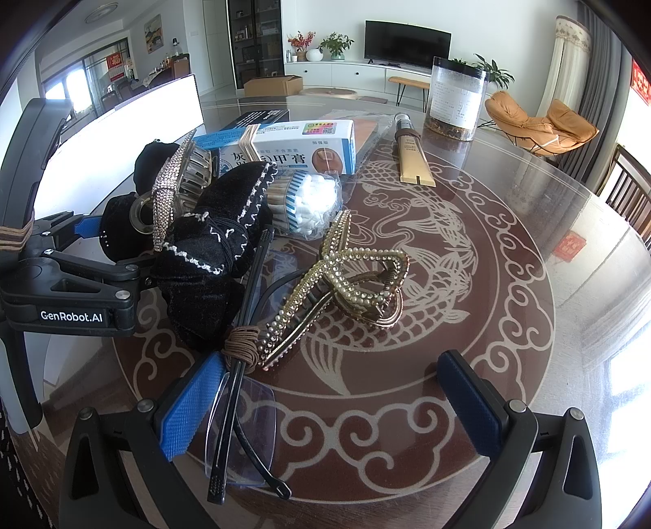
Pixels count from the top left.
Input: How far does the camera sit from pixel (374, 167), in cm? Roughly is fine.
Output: 22cm
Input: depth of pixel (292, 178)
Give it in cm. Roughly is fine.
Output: 16cm
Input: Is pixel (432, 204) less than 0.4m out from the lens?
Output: yep
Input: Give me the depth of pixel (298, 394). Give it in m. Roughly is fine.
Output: 0.10m
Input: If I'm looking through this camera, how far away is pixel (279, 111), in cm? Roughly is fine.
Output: 24cm
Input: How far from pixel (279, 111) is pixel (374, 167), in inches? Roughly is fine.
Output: 5in
